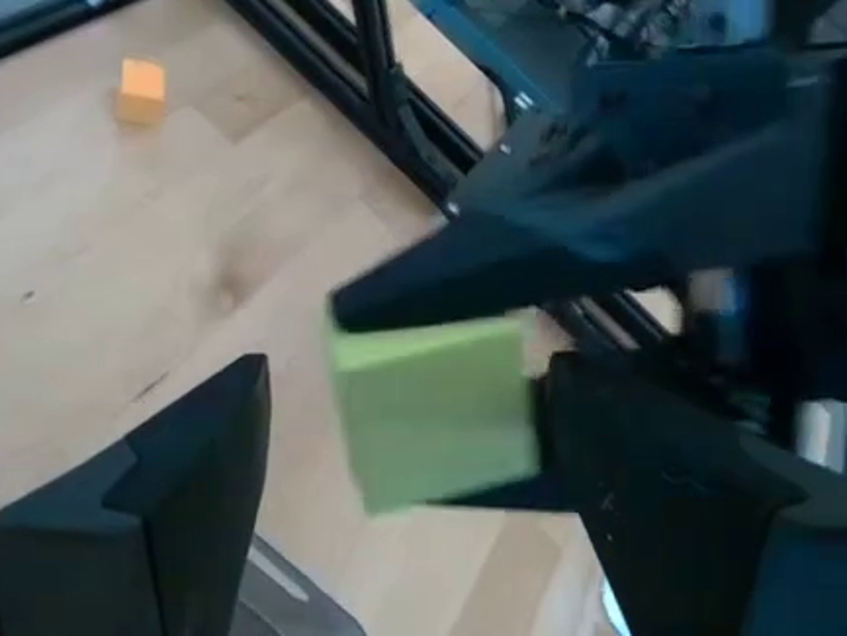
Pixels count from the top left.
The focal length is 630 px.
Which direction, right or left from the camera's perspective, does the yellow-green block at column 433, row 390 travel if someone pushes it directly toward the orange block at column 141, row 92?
Left.
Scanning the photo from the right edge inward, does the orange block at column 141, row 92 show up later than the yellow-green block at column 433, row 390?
Yes.
